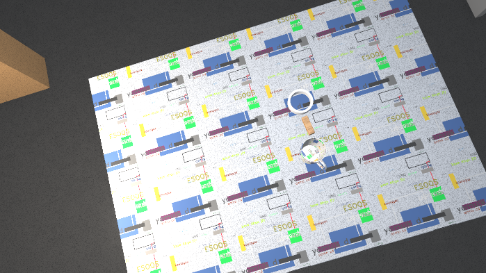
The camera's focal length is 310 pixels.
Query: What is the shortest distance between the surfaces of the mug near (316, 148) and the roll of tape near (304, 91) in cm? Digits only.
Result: 11.7
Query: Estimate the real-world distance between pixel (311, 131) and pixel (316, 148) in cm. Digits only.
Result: 6.3
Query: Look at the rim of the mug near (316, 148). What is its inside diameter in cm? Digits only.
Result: 8.0
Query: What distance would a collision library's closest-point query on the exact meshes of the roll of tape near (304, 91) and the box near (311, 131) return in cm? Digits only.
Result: 1.4
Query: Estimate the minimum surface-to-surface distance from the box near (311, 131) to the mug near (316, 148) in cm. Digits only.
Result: 3.3
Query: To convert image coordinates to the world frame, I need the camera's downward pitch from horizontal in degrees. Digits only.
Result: 77
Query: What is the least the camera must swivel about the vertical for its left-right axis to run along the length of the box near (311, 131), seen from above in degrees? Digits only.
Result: 68
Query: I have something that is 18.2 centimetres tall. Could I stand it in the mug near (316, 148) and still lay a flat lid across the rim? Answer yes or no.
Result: no
